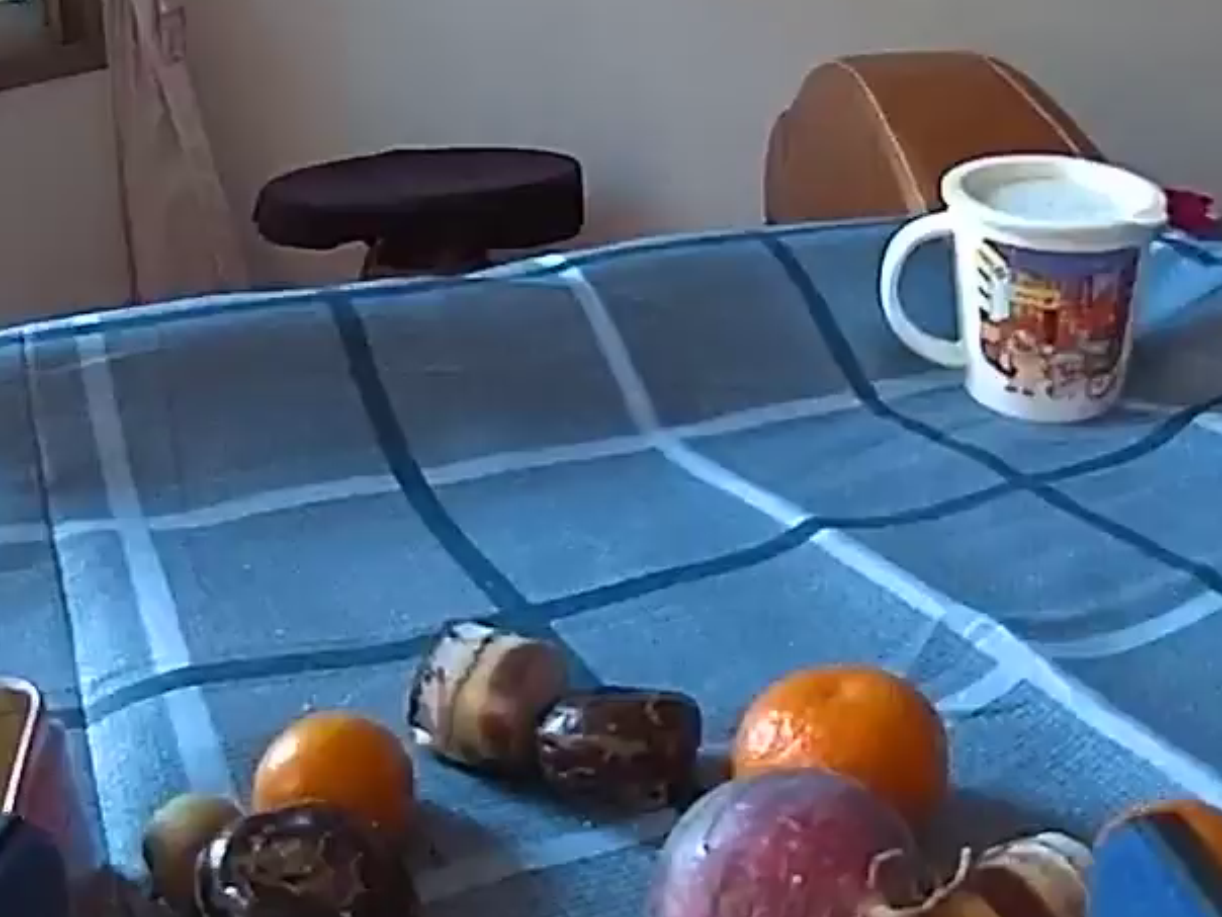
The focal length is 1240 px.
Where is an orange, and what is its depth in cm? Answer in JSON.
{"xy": [860, 723], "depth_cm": 25.9}
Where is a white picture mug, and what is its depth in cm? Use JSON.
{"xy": [1051, 239], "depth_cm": 46.9}
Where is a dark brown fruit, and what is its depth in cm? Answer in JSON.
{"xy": [308, 905], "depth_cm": 22.3}
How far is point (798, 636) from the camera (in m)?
0.36
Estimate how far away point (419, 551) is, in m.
0.42
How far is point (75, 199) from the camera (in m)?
2.21
